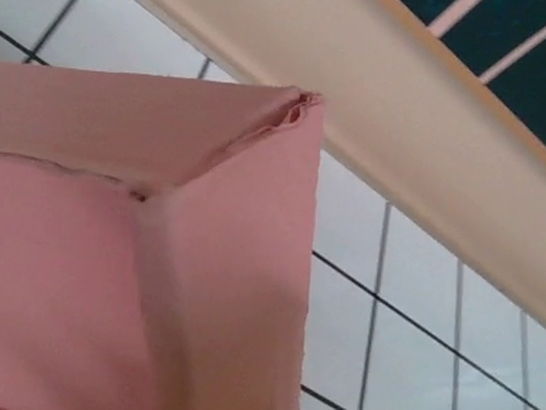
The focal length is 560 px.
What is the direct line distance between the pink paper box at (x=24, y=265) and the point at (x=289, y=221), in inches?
3.0 in
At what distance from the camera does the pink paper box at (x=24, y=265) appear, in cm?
12.6 cm
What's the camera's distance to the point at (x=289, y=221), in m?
0.081 m
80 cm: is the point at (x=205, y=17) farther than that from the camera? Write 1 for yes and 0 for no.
0
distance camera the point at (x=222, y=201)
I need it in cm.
6.1 cm
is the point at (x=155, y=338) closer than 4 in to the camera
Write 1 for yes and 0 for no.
1
